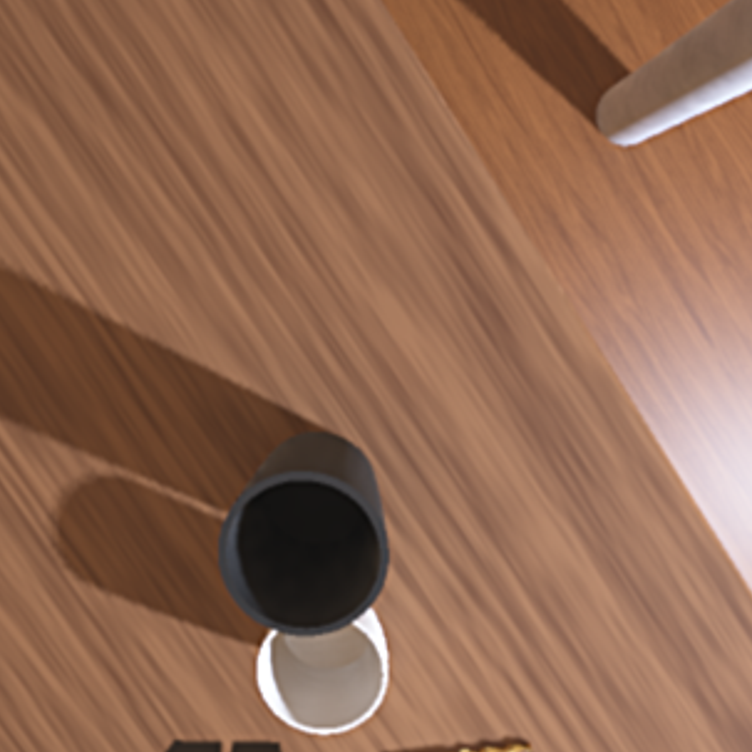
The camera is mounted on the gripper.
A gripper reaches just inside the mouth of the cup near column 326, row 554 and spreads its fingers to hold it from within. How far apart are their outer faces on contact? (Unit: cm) ~6.0 centimeters
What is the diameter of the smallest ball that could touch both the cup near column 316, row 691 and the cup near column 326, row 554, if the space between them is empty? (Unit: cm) ~1.0 centimeters
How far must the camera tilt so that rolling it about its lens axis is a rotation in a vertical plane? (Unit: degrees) ~83°
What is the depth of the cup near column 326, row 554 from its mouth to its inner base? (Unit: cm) ~9.1 centimeters
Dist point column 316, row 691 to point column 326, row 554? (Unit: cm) ~7.0 centimeters
